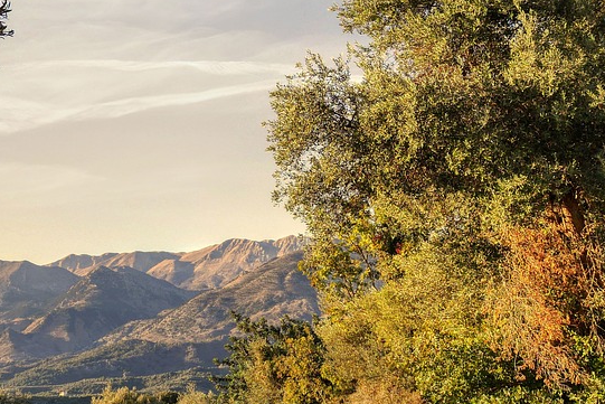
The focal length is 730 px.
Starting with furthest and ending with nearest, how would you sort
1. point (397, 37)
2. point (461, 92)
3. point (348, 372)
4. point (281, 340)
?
point (281, 340) → point (348, 372) → point (397, 37) → point (461, 92)

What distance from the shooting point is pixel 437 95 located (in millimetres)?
12575

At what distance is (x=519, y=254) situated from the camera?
14011 mm

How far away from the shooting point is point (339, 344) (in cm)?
2143

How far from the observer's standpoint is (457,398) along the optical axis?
14106 millimetres

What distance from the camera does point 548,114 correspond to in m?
12.9

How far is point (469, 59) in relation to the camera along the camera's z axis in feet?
47.1

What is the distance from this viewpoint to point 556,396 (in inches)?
519

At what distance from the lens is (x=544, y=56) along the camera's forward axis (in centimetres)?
1252

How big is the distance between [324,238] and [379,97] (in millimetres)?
3590

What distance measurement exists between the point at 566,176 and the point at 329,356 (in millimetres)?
11385

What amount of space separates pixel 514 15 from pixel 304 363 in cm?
1425

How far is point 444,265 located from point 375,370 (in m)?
6.35

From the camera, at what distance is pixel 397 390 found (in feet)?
62.7

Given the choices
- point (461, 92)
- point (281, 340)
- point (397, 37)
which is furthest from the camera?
point (281, 340)

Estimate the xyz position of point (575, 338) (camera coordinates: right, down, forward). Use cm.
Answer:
(471, 238, 1369)

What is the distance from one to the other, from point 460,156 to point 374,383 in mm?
9422

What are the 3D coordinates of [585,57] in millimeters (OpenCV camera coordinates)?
(4599, -2405, 12702)

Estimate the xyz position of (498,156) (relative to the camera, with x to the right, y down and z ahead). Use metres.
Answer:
(3.16, -0.78, 12.56)

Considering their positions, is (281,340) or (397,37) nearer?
(397,37)

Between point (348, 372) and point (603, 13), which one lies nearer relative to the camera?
point (603, 13)

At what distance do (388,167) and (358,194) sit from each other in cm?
140
